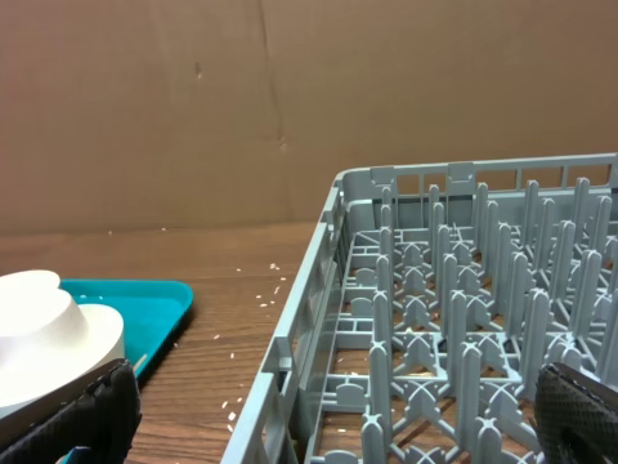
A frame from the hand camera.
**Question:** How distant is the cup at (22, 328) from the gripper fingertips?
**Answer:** 312 millimeters

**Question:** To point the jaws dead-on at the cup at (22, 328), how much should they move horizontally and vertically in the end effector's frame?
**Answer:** left: 230 millimeters, down: 120 millimeters

